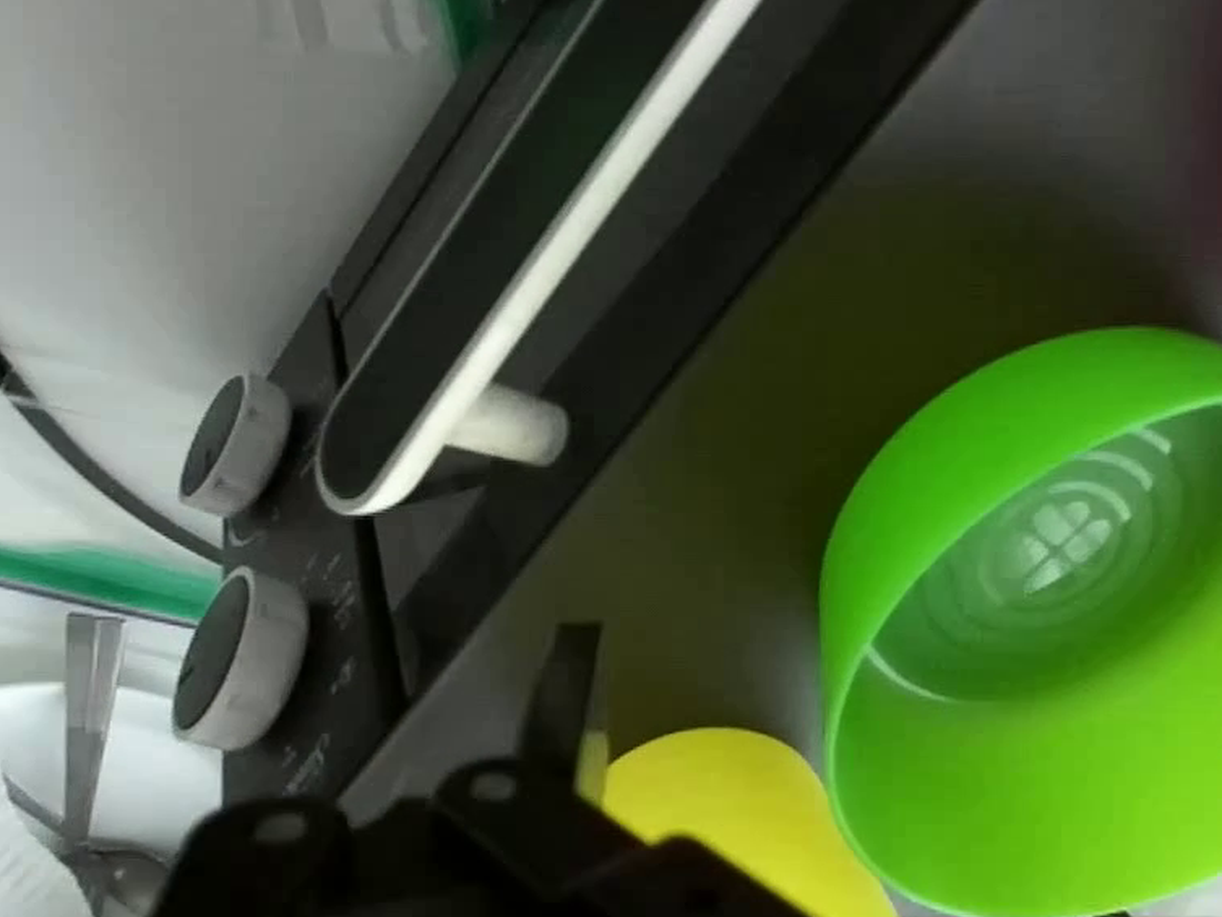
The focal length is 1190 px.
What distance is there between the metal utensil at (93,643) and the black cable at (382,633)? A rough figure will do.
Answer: The distance from the metal utensil at (93,643) to the black cable at (382,633) is 10 inches.
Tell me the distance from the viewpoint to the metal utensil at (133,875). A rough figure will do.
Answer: The image puts the metal utensil at (133,875) at a depth of 21 inches.
